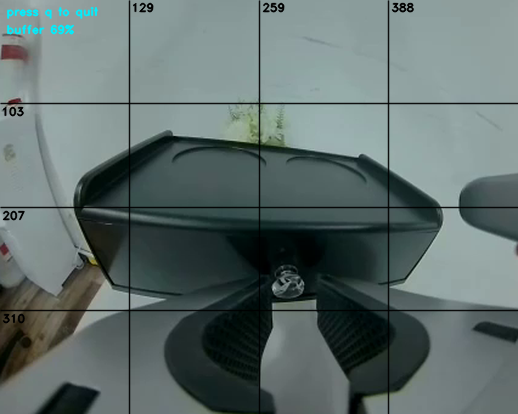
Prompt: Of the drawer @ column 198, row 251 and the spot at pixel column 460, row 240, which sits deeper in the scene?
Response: the spot at pixel column 460, row 240

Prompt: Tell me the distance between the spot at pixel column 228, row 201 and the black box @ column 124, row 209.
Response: about 2.6 inches

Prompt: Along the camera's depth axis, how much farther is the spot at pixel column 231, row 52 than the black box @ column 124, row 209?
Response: about 10.7 inches

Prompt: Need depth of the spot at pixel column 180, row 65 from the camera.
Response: about 15.9 inches

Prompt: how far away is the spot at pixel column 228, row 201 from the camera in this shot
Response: about 4.6 inches

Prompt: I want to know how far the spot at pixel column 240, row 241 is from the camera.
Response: about 4.3 inches

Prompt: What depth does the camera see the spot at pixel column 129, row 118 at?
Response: about 19.2 inches

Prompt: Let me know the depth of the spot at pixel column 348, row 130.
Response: about 17.8 inches

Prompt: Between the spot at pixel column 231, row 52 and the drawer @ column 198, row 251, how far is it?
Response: about 19.5 inches

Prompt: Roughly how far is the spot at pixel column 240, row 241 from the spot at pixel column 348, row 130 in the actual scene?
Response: about 19.4 inches

